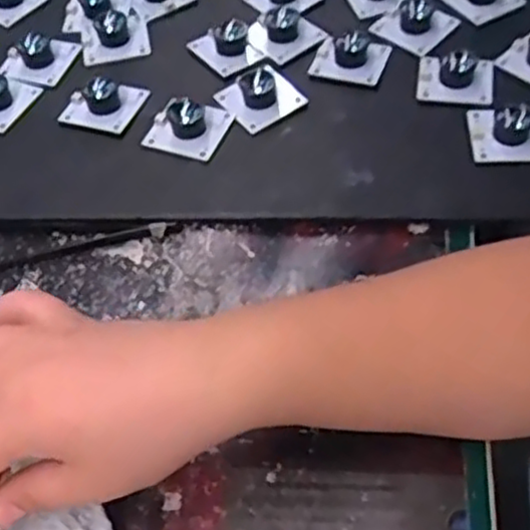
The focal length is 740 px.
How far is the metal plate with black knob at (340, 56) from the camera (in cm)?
46.4
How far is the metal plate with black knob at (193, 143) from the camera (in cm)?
43.9
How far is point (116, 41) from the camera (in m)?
0.489
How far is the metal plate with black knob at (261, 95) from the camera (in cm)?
44.8
